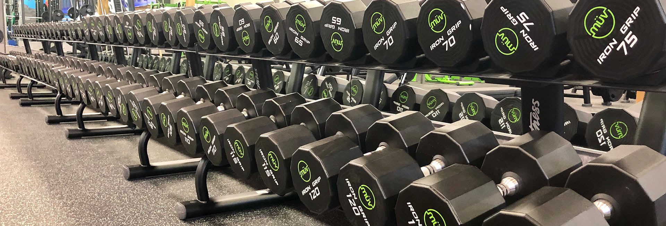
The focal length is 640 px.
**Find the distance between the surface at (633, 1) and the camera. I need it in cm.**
It's about 118.8 centimeters away.

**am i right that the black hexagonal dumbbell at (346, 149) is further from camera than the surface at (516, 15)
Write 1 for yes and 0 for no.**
1

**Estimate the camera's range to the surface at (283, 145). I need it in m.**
1.883 meters or so.

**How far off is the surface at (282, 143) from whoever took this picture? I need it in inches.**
74.3 inches.

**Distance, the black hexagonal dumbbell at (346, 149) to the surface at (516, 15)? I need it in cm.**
approx 63.9 centimeters

